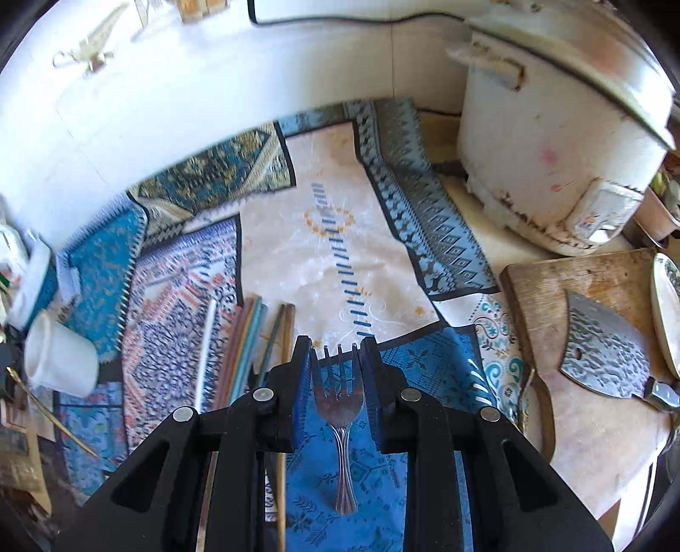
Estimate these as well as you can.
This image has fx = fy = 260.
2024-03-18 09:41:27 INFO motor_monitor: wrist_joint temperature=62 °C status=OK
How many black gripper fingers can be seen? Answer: There are two black gripper fingers.
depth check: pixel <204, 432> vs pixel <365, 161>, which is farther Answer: Pixel <365, 161>.
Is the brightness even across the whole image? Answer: No, the white wall at the upper left is very bright while the corners of the image are dark.
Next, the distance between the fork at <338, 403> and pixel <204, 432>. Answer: 2.4 in.
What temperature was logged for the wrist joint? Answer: The wrist joint temperature was logged as 62 °C.
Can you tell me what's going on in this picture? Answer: A black two-fingered gripper is positioned around a metal fork over a patterned patchwork cloth, with chopsticks, a white cup, a large lidded pot and a cleaver on a wooden board nearby.
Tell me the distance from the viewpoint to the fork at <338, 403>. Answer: 4.2 in.
